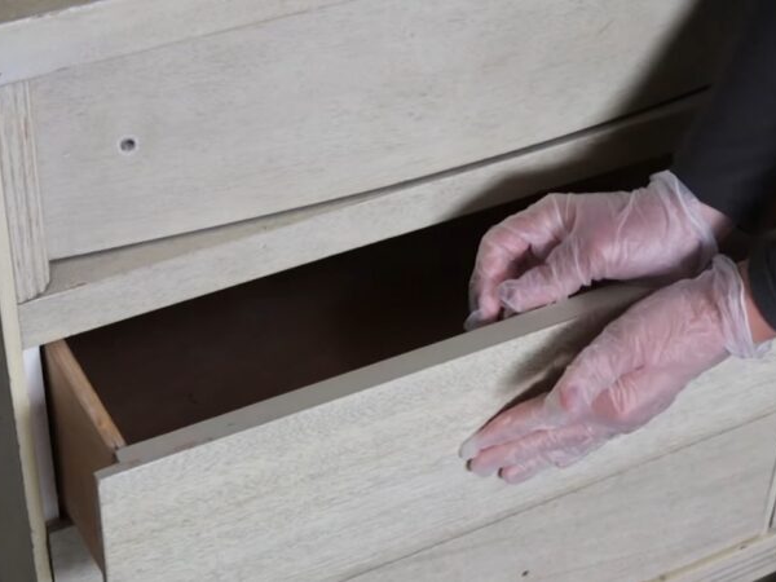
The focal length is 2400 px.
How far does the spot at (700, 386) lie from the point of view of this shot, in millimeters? The spot at (700, 386) sits about 1690 millimeters away.
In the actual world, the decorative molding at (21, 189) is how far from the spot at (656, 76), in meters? Around 0.485 meters.
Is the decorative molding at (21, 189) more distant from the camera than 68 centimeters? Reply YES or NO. YES
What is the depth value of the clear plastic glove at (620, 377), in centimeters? It's roughly 161.4 centimeters from the lens.
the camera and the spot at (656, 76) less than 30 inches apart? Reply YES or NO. NO
